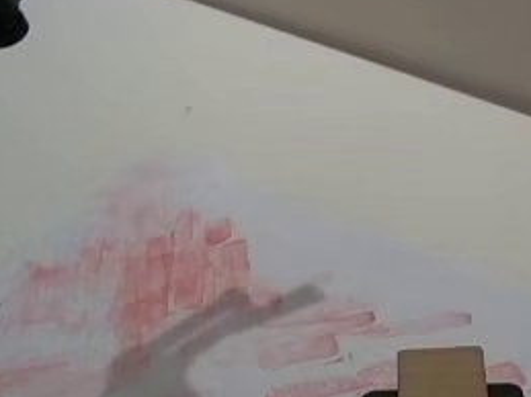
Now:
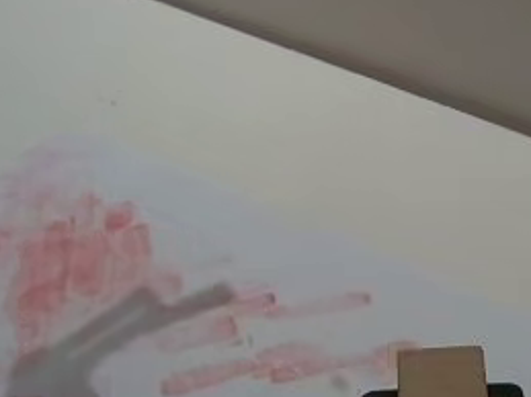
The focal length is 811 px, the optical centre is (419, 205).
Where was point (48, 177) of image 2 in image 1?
[147, 193]
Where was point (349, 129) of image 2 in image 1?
[442, 149]
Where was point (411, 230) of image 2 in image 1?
[508, 249]
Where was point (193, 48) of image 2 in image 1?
[285, 68]
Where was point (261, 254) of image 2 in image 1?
[358, 271]
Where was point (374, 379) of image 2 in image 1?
out of view
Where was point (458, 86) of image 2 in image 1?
out of view
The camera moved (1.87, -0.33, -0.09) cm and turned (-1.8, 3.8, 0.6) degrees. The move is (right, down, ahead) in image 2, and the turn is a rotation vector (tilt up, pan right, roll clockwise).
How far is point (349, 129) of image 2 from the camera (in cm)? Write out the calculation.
Same point in image 1: (442, 149)
Lens distortion: small
With the camera's turn undone = (442, 149) rotated by (1.8, -3.8, -0.6) degrees = (387, 123)
Disparity in x = 387 - 349 = 38 px
Pixels from centre = 387 - 419 = -32 px
Depth = (focal length * move right - pixels from centre * move ahead) / disparity = (811 * 1.87 - (-32) * (-0.09)) / 38 = (1516.57 - 2.88) / 38 = 1513.69 / 38 = 39.8 cm
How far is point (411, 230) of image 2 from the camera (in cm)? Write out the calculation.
Same point in image 1: (508, 249)
Lens distortion: small
With the camera's turn undone = (508, 249) rotated by (1.8, -3.8, -0.6) degrees = (454, 223)
Disparity in x = 454 - 411 = 43 px
Pixels from centre = 454 - 419 = 35 px
Depth = (focal length * move right - pixels from centre * move ahead) / disparity = (811 * 1.87 - 35 * (-0.09)) / 43 = (1516.57 - (-3.15)) / 43 = 1519.72 / 43 = 35.3 cm
